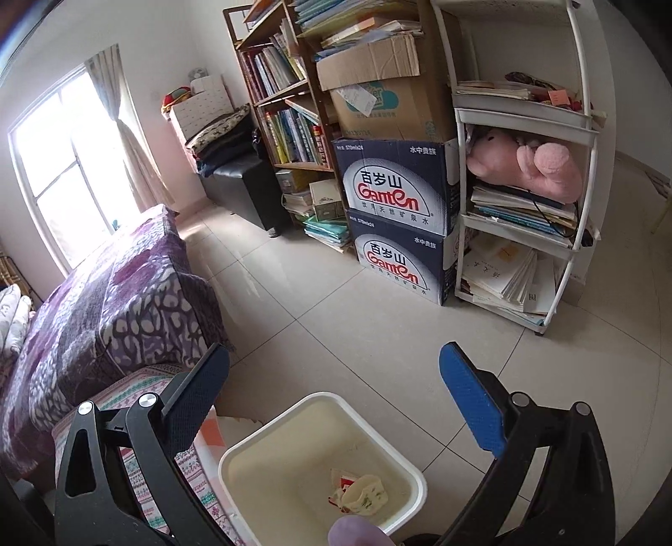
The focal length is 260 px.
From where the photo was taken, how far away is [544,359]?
0.495 m

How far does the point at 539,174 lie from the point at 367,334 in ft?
1.997

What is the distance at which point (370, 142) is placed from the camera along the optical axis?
596 mm

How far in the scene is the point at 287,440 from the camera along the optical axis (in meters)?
0.339

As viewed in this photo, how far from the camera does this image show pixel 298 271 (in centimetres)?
104.9

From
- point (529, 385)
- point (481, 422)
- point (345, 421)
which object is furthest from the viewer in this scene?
point (529, 385)

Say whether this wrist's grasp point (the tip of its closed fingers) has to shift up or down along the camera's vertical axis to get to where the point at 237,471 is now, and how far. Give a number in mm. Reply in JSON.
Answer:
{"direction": "down", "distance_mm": 259}

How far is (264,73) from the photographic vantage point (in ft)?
2.474

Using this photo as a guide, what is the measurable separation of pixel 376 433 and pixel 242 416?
48.2cm

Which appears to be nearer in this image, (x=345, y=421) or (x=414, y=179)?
(x=345, y=421)

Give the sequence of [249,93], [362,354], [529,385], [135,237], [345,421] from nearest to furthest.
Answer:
[345,421], [529,385], [362,354], [249,93], [135,237]

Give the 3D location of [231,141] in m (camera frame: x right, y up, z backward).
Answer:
(-0.729, 0.927, -1.528)

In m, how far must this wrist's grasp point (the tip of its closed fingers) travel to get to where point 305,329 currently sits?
0.693

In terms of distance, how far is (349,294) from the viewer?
0.882 meters

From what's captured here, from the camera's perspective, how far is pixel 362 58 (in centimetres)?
41.7

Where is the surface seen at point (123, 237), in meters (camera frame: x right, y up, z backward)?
(-1.246, 0.217, -1.126)

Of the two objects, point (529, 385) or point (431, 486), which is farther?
point (529, 385)

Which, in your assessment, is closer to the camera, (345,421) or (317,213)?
(345,421)

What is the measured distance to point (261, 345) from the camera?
0.790 m

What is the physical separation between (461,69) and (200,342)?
2.927ft

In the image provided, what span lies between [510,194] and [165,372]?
90.4cm

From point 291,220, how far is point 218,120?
1.115 m

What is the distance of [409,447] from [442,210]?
1.796ft

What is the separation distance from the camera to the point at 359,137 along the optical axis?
65.6 cm

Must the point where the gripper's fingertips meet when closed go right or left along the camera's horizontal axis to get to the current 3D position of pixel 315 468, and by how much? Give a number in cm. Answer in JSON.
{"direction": "left", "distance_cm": 4.4}

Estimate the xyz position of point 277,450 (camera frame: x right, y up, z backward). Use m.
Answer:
(-0.093, -0.278, -0.333)

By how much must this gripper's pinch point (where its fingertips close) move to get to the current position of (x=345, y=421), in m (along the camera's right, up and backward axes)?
(0.014, -0.189, -0.223)
